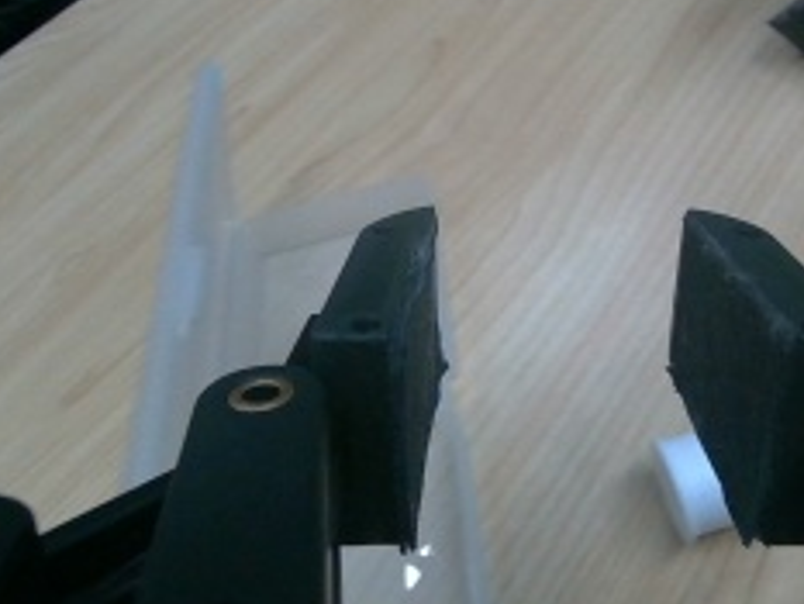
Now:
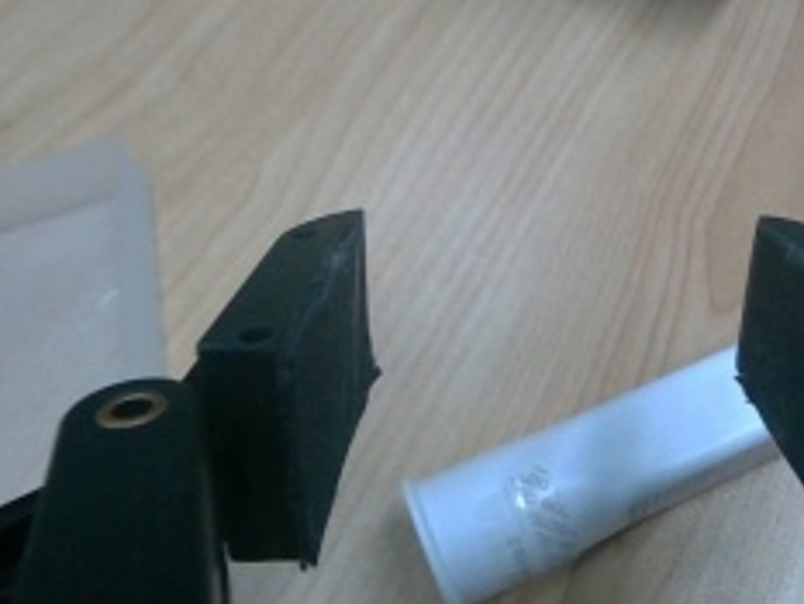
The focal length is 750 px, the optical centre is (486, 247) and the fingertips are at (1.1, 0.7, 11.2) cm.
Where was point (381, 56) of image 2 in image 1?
[615, 118]
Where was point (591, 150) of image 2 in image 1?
[794, 201]
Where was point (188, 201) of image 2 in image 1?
[465, 225]
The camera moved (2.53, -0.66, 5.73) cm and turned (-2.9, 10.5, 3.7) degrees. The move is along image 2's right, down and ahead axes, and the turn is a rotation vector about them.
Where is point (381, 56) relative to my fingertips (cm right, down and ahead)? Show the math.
Same point in image 1: (615, 118)
Lens distortion: small
Without the rotation = (615, 118) rotated by (2.9, -10.5, -3.7) degrees = (467, 77)
Shift in x = 467 - 381 = 86 px
Pixels from centre = 467 - 486 = -19 px
Depth = (focal length × move right - pixels from centre × move ahead) / shift = (750 × 2.53 - (-19) × 5.73) / 86 = (1897.5 - (-108.87)) / 86 = 2006.37 / 86 = 23.3 cm
Right of the camera = (x - centre x) × depth / focal length = (381 - 486) × 23.3 / 750 = -3.3 cm
Down from the camera = (y - centre y) × depth / focal length = (56 - 247) × 23.3 / 750 = -5.9 cm
From the fingertips = (right, down, depth) - fingertips = (-3.3, -5.9, 23.3) - (1.1, 0.7, 11.2) = (-4.4, -6.6, 12.1) cm
Is that point where the fingertips would close? no
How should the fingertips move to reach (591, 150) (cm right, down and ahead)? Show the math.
Same point in image 1: (794, 201)
Lens distortion: small
Without the rotation = (794, 201) rotated by (2.9, -10.5, -3.7) degrees = (640, 152)
Shift in x = 640 - 591 = 49 px
Pixels from centre = 640 - 486 = 154 px
Depth = (focal length × move right - pixels from centre × move ahead) / shift = (750 × 2.53 - 154 × 5.73) / 49 = (1897.5 - 882.42) / 49 = 1015.08 / 49 = 20.7 cm
Right of the camera = (x - centre x) × depth / focal length = (591 - 486) × 20.7 / 750 = 2.9 cm
Down from the camera = (y - centre y) × depth / focal length = (150 - 247) × 20.7 / 750 = -2.7 cm
From the fingertips = (right, down, depth) - fingertips = (2.9, -2.7, 20.7) - (1.1, 0.7, 11.2) = (1.8, -3.4, 9.5) cm
Is that point where the fingertips would close? no
